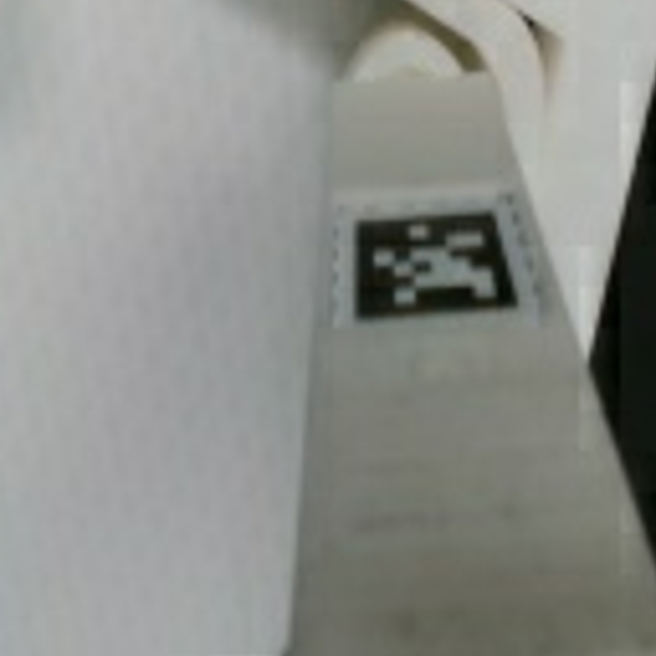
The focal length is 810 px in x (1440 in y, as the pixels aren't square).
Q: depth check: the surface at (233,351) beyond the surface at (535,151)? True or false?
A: True
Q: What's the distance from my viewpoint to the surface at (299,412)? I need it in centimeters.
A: 20.8 cm
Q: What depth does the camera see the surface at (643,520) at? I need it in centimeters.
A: 21.0 cm
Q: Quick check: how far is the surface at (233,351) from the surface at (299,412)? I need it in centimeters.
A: 1.9 cm
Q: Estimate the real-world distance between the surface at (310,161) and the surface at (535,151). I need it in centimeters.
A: 5.7 cm
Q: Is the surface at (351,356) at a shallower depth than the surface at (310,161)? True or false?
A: True
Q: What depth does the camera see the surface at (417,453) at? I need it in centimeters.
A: 8.2 cm
